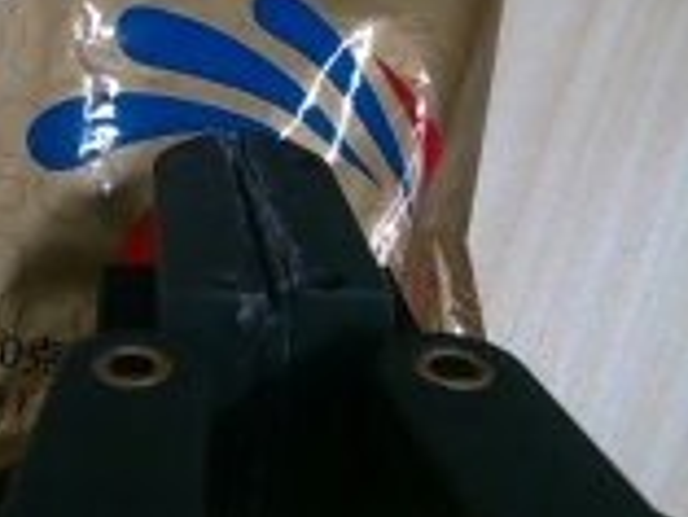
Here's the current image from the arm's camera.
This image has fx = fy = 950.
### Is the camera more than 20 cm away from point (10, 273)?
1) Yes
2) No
2)

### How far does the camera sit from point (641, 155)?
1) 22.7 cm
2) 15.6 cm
2)

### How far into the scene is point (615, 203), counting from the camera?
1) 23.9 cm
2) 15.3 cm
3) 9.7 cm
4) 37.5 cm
2)

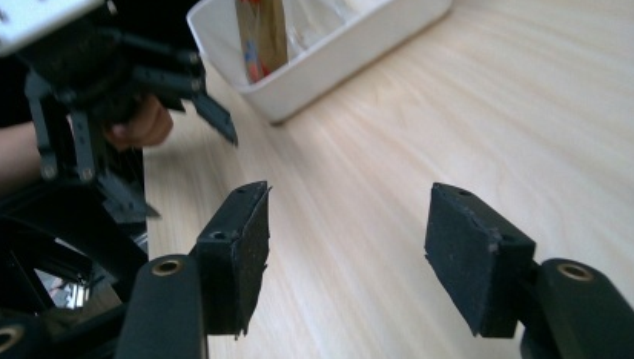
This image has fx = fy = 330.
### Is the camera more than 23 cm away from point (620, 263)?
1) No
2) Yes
1)

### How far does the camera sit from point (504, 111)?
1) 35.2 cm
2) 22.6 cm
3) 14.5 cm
2)

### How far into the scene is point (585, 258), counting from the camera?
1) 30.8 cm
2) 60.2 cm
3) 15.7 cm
3)

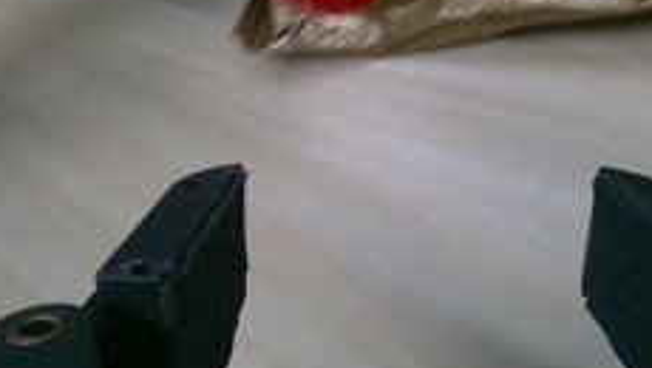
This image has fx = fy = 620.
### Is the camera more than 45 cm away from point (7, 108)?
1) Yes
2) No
2)

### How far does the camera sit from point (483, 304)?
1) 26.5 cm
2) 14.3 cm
2)

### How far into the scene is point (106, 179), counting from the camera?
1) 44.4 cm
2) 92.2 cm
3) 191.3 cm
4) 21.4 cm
4)

